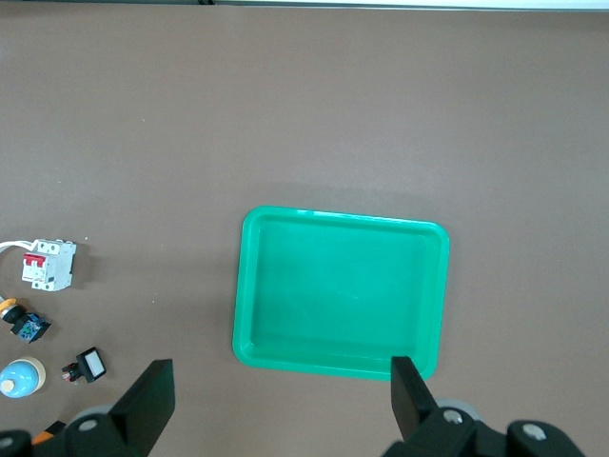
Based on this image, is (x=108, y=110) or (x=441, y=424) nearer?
(x=441, y=424)

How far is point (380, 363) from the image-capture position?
2.005 ft

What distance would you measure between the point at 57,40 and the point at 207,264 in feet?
1.49

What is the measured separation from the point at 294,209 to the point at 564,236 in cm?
44.8

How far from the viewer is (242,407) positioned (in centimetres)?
62.8

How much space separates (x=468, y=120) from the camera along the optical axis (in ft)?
1.97

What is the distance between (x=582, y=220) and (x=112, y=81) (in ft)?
2.68

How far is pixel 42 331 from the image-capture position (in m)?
0.62

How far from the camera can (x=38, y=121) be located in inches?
24.44

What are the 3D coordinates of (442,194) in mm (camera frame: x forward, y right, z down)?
(606, 225, -58)

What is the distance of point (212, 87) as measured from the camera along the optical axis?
610 mm

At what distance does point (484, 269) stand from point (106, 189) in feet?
2.13

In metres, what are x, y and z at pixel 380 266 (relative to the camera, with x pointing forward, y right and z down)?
(0.613, 0.122, 0.060)

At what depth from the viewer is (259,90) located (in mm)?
608

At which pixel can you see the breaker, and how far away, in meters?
[48, 265], 0.569 meters

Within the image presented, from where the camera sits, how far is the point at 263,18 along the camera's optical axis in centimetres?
60.4

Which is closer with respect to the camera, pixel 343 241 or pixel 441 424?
pixel 441 424
